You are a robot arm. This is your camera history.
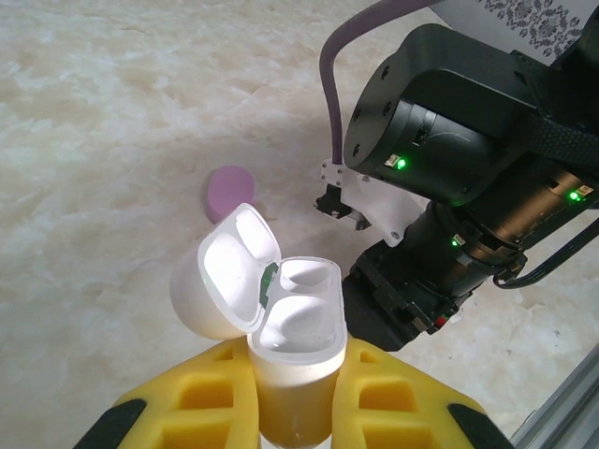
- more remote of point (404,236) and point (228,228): point (404,236)
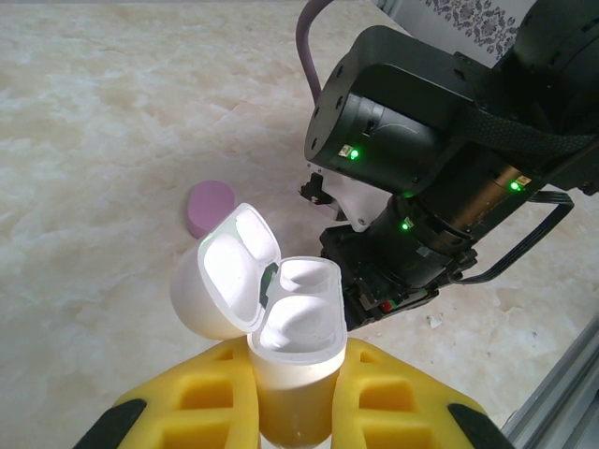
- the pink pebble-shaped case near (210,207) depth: 33.7 centimetres
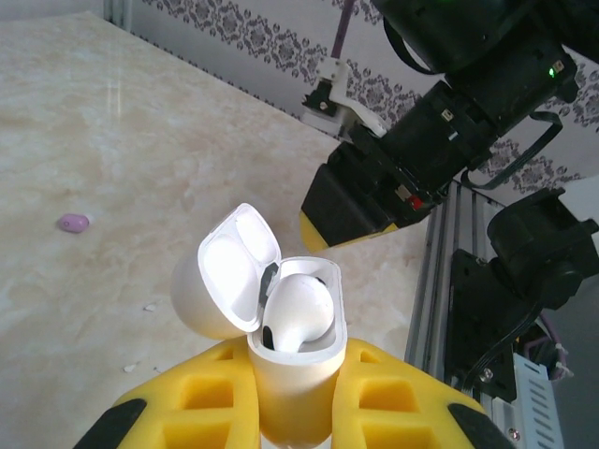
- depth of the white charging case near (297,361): 7.0 centimetres
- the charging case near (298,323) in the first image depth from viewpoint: 8.4 centimetres
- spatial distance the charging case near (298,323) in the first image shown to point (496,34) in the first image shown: 86.4 centimetres
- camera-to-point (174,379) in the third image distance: 6.8 centimetres
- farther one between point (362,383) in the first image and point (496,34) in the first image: point (496,34) in the first image
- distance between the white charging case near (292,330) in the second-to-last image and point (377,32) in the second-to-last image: 14.4 centimetres
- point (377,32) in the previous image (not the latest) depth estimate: 16.6 centimetres
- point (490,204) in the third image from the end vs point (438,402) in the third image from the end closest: point (438,402) in the third image from the end
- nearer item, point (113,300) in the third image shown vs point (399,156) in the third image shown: point (399,156) in the third image shown
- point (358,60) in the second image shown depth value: 16.0 centimetres
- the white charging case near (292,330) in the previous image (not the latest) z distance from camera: 8.2 centimetres
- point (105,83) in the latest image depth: 51.8 centimetres
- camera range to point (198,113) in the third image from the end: 41.1 centimetres
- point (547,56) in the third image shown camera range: 20.6 centimetres
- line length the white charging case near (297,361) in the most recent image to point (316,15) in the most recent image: 66.1 centimetres
